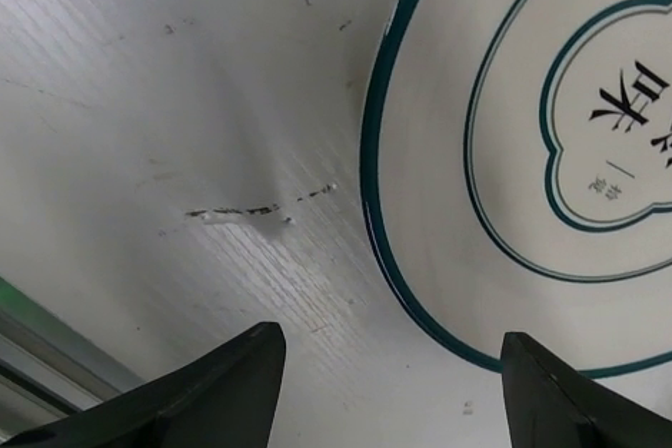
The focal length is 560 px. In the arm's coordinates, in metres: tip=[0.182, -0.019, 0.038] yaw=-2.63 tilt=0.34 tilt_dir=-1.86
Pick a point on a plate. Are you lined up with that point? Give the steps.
Plate: at (616, 130)
Spot straight below the gripper: (367, 269)
Gap right in the image ≈ 0.073 m
Gap up in the image ≈ 0.039 m
Image right, in the arm's axes = (cos(yaw), sin(yaw)) = (cos(-2.63), sin(-2.63)) = (-0.872, -0.490)
Image up, in the arm's axes = (-sin(yaw), cos(yaw)) = (0.490, -0.872)
Move = gap right · image right + gap up · image up = 0.073 · (-0.872, -0.490) + 0.039 · (0.490, -0.872) = (-0.045, -0.070) m
Target = tip + move = (0.182, -0.019) + (-0.045, -0.070) = (0.137, -0.089) m
Length of the move = √((-0.045)² + (-0.070)²) = 0.083 m
Lined up (within 0.02 m)? 0.083 ≥ 0.02, so no
